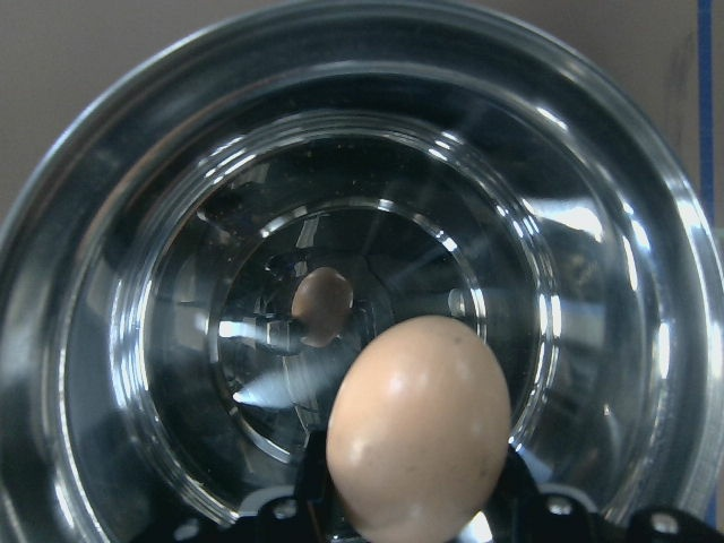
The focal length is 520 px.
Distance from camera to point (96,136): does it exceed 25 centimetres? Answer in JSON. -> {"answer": false}
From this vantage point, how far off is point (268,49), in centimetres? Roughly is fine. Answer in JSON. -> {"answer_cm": 16}
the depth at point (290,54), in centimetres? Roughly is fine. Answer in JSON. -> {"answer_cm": 17}
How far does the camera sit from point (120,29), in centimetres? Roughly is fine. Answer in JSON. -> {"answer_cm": 27}
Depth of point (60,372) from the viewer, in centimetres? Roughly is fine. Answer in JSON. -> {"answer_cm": 17}
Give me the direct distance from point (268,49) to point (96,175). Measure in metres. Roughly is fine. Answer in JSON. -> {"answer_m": 0.07}
